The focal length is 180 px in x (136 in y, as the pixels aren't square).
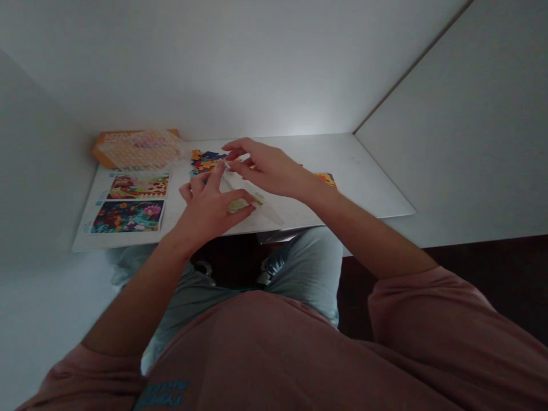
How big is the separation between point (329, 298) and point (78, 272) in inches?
23.68

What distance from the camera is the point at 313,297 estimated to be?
492 mm

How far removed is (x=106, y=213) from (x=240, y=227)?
1.140 feet

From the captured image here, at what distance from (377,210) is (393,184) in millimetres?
126

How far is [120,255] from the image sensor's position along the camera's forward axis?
438 millimetres

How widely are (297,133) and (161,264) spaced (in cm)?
63.6

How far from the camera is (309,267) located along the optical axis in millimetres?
528

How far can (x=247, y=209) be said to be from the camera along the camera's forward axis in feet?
0.983

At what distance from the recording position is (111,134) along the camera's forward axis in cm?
44.8

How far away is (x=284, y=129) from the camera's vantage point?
60.7 centimetres

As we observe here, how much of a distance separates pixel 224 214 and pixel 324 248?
1.285 ft

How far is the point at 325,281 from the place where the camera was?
0.511m

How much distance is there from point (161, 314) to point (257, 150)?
340mm

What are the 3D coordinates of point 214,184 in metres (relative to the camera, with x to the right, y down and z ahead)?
(-0.096, -0.045, 0.271)

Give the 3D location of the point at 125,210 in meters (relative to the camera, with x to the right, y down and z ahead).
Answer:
(-0.386, 0.015, 0.401)

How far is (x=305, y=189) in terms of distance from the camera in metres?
0.239

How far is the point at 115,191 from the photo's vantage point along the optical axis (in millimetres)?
421

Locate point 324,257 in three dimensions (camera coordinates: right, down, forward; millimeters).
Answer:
(137, 193, 531)
